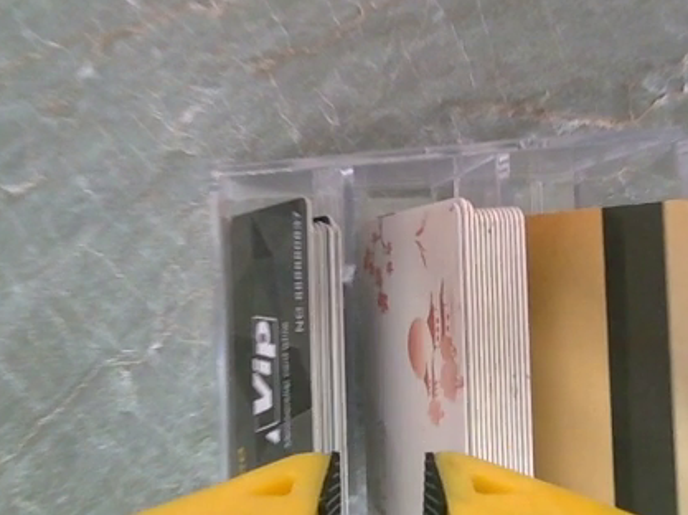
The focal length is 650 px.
is the spot at pixel (159, 76) closer than 9.1 cm to the camera
no
Looking at this photo, is the spot at pixel (398, 319) or the spot at pixel (174, 116) farther from where the picture was taken? Tell me briefly.
The spot at pixel (174, 116).
Ranking the spot at pixel (659, 71) and the spot at pixel (655, 255) by distance from the camera, which comes out farther? Tell me briefly.
Probably the spot at pixel (659, 71).
